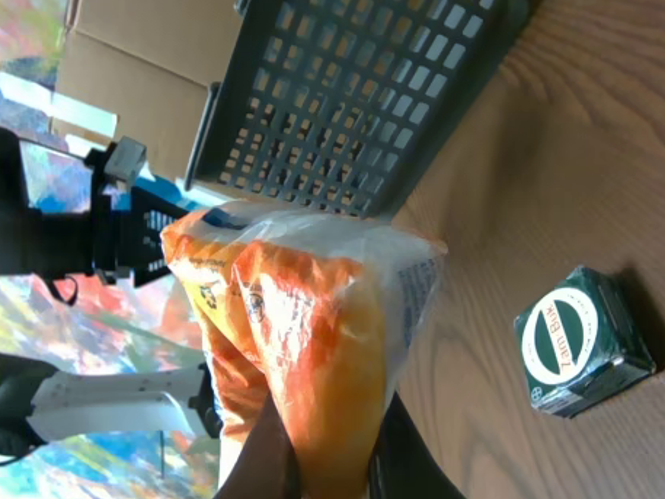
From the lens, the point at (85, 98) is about 91cm away.
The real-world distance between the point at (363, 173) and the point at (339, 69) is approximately 14cm.
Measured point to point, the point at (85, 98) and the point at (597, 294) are 97cm apart.
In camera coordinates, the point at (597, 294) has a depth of 26cm.
